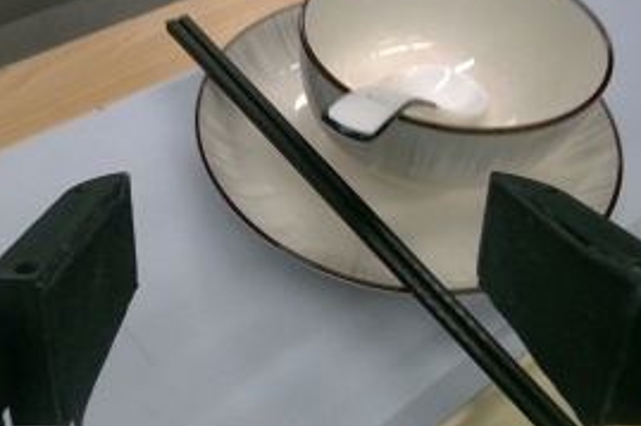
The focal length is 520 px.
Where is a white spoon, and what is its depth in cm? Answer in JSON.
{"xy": [432, 86], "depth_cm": 23.1}
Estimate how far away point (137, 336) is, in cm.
19.5
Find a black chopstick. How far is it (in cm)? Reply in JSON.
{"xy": [530, 393], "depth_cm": 14.4}
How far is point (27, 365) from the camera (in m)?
0.066
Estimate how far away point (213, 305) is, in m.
0.202
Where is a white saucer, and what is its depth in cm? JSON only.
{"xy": [432, 215], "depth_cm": 21.8}
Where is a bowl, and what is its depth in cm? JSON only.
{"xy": [432, 20], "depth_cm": 23.9}
